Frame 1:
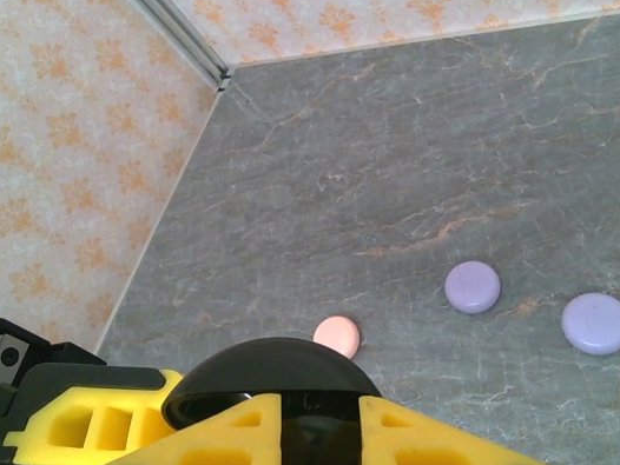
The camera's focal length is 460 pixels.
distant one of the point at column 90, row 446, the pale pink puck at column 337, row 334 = the pale pink puck at column 337, row 334
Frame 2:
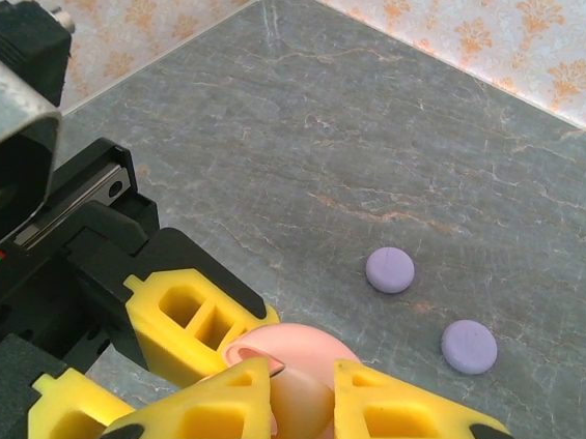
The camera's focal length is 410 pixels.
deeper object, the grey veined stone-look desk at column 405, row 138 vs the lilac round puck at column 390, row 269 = the grey veined stone-look desk
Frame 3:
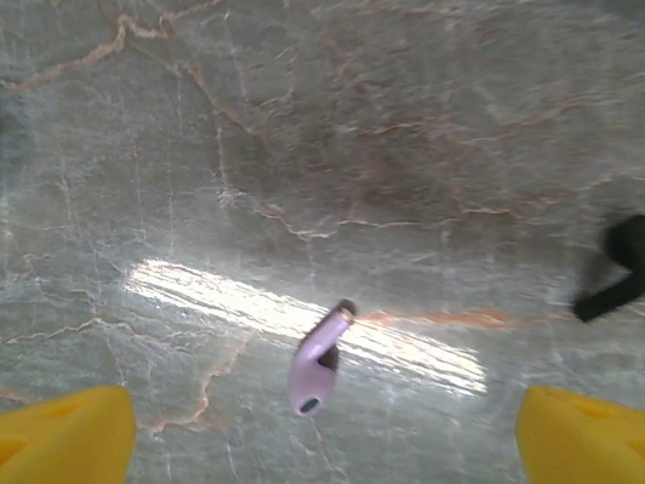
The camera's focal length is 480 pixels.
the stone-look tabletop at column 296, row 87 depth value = 12.6 cm
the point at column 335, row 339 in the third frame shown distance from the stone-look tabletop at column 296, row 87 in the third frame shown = 7.3 cm
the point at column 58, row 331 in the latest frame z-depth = 15.7 cm
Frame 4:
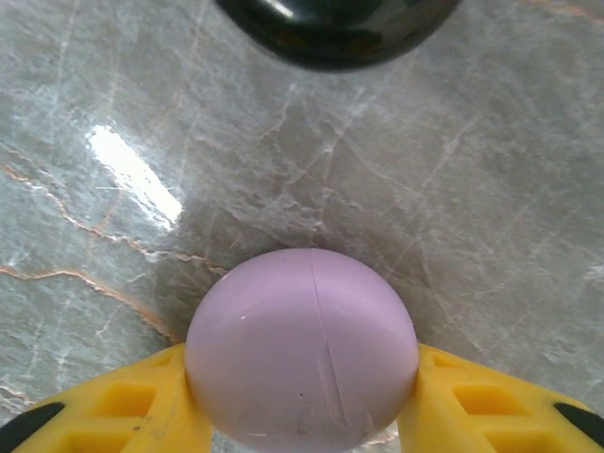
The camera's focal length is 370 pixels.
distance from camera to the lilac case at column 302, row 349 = 7.2 cm
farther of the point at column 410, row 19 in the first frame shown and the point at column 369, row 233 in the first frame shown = the point at column 410, row 19 in the first frame shown
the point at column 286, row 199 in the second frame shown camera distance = 48.9 cm
